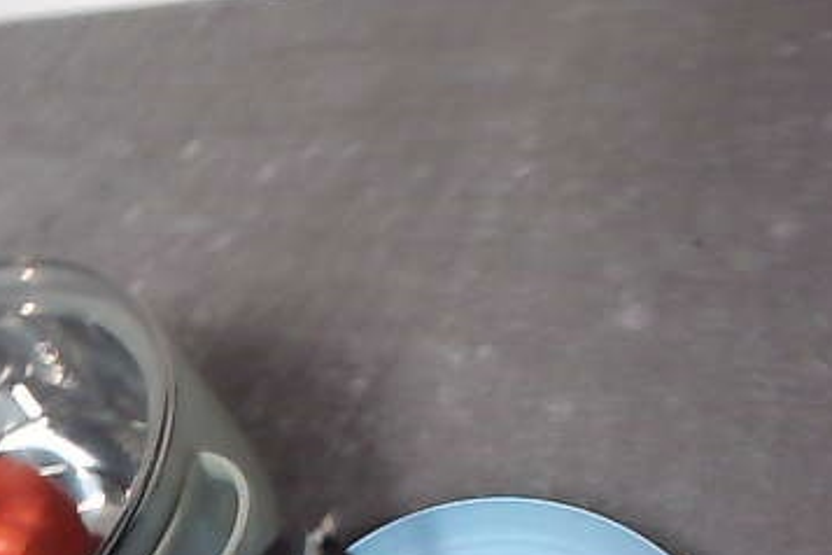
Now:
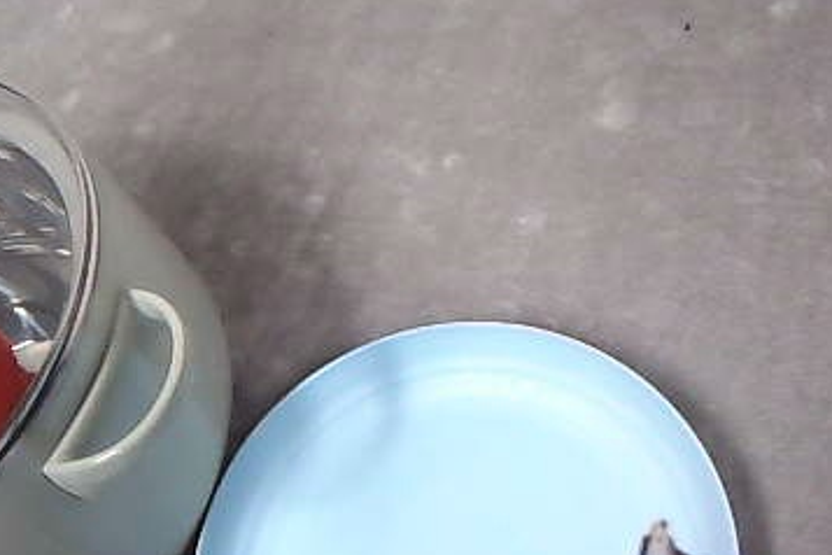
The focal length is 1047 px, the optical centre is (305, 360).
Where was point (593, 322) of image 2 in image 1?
[620, 503]
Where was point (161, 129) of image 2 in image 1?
[217, 317]
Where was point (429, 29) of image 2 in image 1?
[464, 238]
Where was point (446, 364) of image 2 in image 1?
[482, 538]
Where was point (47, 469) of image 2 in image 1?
out of view
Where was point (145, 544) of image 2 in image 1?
out of view
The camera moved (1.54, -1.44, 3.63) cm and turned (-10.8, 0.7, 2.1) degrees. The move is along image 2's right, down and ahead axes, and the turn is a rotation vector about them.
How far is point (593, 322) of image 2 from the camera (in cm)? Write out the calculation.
Same point in image 1: (620, 503)
Lens distortion: small
With the camera's turn undone = (620, 503) rotated by (10.8, -0.7, -2.1) degrees = (605, 293)
Parallax in y = 293 − 322 = -29 px
Pixels from centre = 293 − 360 = -67 px
Depth = (focal length × move down − pixels from centre × move ahead) / parallax = (1047 × (-1.44) − (-67) × 3.63) / (-29) = (-1507.68 − (-243.21)) / (-29) = -1264.47 / (-29) = 43.6 cm
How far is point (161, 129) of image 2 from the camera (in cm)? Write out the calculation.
Same point in image 1: (217, 317)
Lens distortion: small
With the camera's turn undone = (217, 317) rotated by (10.8, -0.7, -2.1) degrees = (196, 119)
Parallax in x = 196 − 161 = 35 px
Pixels from centre = 196 − 305 = -109 px
Depth = (focal length × move right − pixels from centre × move ahead) / parallax = (1047 × 1.54 − (-109) × 3.63) / 35 = (1612.38 − (-395.67)) / 35 = 2008.05 / 35 = 57.4 cm
